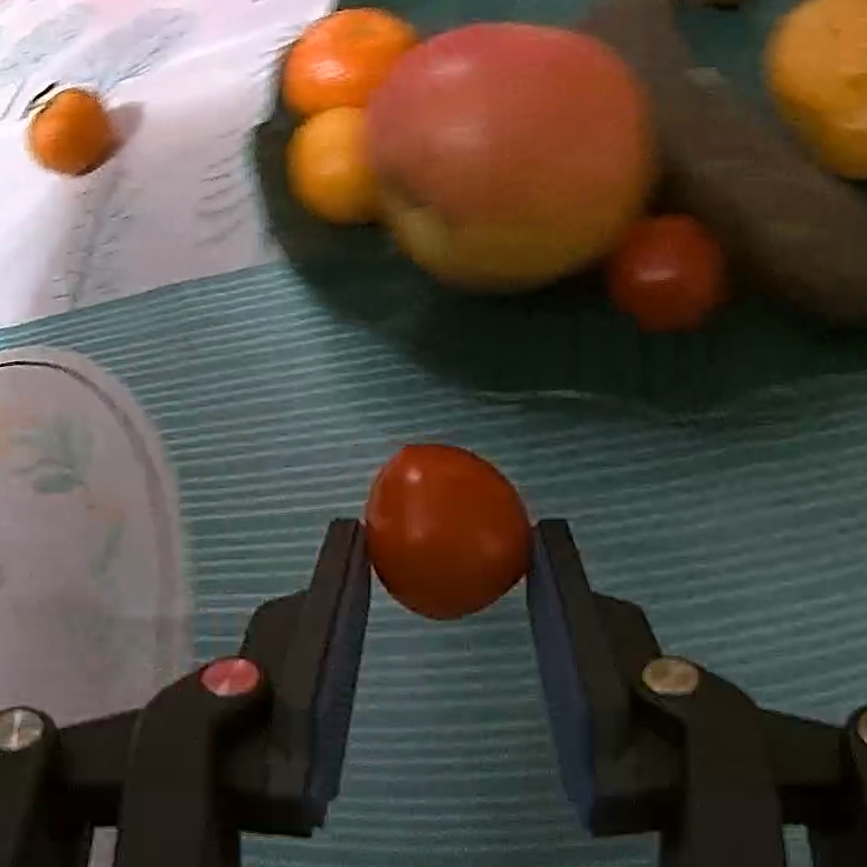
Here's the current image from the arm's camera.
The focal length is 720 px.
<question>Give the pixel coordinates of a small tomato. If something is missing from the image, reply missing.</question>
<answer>(x=666, y=269)</answer>
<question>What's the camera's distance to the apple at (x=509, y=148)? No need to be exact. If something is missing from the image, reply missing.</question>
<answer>6 in</answer>
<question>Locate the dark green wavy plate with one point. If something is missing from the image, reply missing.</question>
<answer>(x=444, y=353)</answer>
